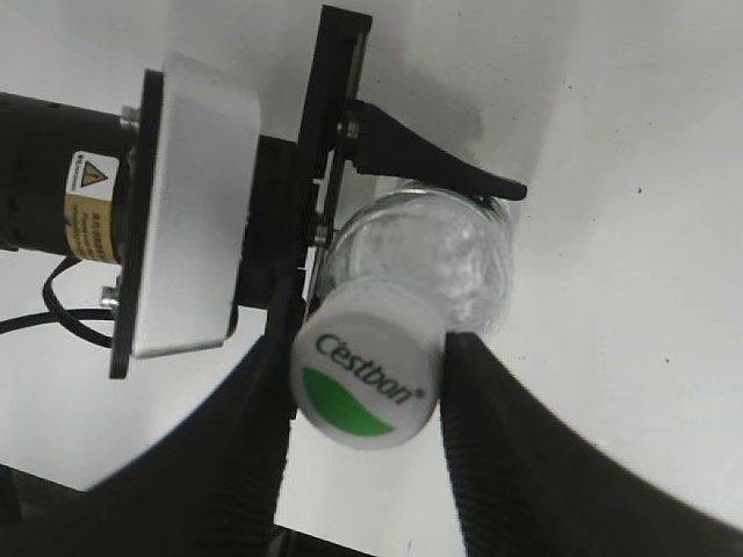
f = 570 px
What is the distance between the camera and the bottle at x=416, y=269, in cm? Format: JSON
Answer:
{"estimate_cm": 16.7}
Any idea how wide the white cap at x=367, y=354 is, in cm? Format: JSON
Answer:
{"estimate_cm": 2.9}
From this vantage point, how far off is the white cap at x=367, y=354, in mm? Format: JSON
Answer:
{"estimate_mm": 108}
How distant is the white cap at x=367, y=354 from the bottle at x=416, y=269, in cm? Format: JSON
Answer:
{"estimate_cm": 6.3}
